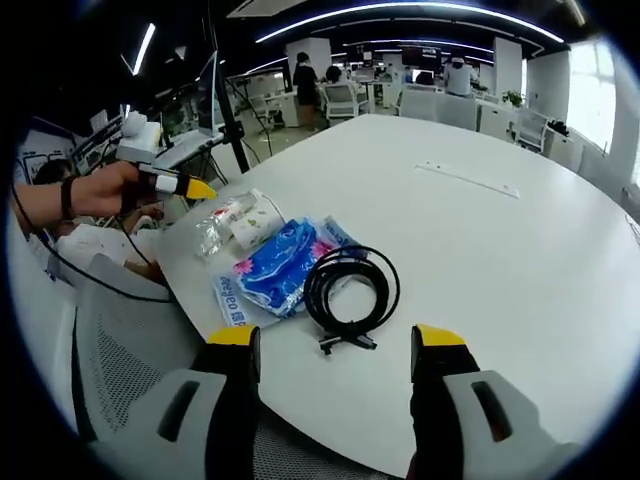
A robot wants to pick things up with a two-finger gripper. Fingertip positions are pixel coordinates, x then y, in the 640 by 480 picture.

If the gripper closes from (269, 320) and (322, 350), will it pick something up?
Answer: No

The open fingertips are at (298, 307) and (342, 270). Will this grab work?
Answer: No

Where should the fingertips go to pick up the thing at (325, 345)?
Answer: [[299, 273], [350, 302]]

